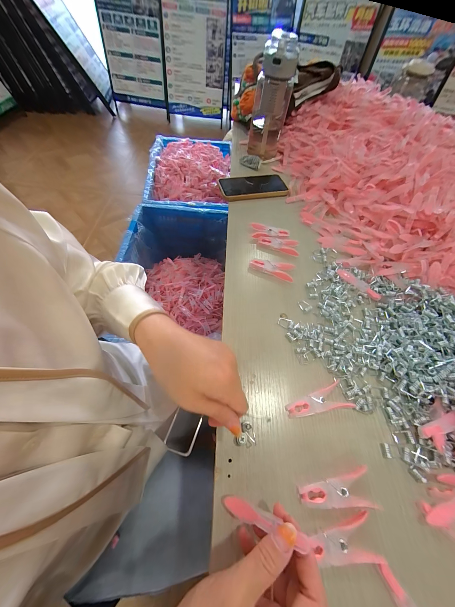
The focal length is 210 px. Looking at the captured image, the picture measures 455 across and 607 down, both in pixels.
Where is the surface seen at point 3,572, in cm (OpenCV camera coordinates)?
(-14.8, 17.7, 13.9)

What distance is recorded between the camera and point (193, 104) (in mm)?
2061

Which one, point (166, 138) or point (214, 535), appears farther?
point (166, 138)

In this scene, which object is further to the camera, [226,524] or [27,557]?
[226,524]

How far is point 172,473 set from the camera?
36.9cm

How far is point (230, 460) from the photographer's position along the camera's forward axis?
23.0cm

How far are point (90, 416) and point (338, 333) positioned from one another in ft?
1.075

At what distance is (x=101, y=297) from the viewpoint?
27.2 cm

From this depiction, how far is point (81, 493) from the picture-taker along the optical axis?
194 millimetres

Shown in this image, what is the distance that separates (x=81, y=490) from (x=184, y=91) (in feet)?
9.068

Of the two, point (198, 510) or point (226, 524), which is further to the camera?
point (198, 510)

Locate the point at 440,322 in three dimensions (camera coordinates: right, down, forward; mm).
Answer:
(306, 28, 302)

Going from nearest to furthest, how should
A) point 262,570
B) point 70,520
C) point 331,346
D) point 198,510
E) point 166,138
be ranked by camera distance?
point 262,570 < point 70,520 < point 331,346 < point 198,510 < point 166,138

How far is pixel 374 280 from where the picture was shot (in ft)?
1.203

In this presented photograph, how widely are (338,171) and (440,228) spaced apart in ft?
0.741

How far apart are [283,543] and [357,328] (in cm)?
27.0

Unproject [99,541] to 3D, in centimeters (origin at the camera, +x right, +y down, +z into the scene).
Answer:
(-17.8, 33.0, 29.2)

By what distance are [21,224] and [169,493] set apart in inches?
16.72

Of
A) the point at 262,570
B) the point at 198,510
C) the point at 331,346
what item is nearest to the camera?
the point at 262,570

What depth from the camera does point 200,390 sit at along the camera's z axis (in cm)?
19.3

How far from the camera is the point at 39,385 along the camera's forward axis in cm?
16.7

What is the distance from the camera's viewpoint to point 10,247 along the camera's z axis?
0.566 feet

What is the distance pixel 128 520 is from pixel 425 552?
370 millimetres
